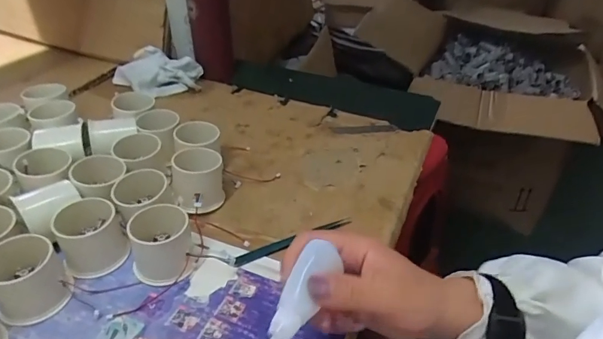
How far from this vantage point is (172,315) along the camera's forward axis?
1.186ft

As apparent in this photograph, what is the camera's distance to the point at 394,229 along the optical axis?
449 millimetres

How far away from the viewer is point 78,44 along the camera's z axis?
794mm

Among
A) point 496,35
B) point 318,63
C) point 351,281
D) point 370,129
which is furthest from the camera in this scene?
point 496,35

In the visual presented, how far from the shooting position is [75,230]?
0.414 meters

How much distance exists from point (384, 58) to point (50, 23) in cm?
89.4

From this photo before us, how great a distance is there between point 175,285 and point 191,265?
0.83 inches

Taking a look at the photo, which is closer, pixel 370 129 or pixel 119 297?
pixel 119 297

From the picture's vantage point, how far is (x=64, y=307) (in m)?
0.365

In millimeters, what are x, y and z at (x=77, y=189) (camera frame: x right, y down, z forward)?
(-211, 19, 411)

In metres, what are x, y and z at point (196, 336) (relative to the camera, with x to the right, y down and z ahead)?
(-0.084, 0.133, 0.346)

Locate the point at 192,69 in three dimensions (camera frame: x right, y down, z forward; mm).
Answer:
(-173, -160, 688)

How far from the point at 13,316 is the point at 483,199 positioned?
131.9cm

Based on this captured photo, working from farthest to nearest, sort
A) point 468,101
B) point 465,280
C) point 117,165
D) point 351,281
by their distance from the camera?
point 468,101, point 117,165, point 465,280, point 351,281

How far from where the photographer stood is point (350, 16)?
2450 mm

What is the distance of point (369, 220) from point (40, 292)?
0.306 m

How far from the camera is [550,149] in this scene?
1297 millimetres

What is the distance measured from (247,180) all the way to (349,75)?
2.891 feet

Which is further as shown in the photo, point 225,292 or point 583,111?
point 583,111

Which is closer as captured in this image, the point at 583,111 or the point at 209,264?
the point at 209,264

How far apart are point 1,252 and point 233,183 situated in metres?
0.223

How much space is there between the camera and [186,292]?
0.379 metres

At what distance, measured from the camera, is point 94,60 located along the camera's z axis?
0.745 meters
